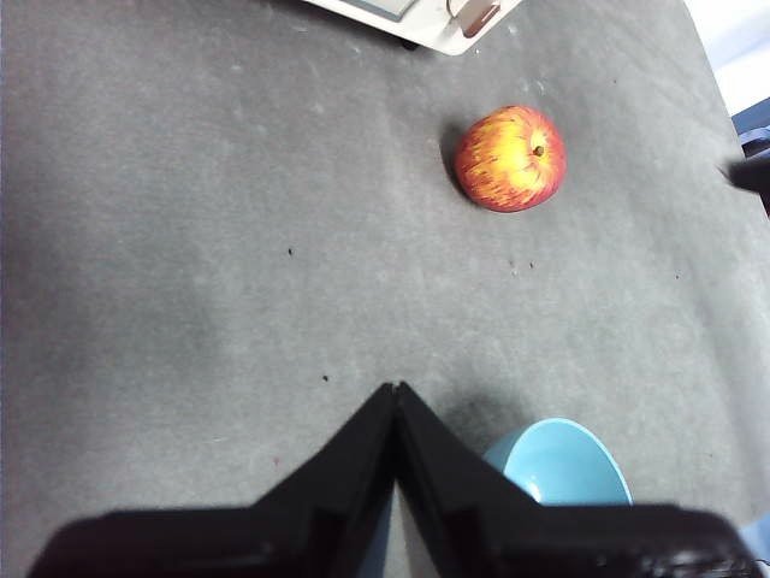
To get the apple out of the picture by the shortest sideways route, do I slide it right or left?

Right

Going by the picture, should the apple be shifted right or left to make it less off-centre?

Left

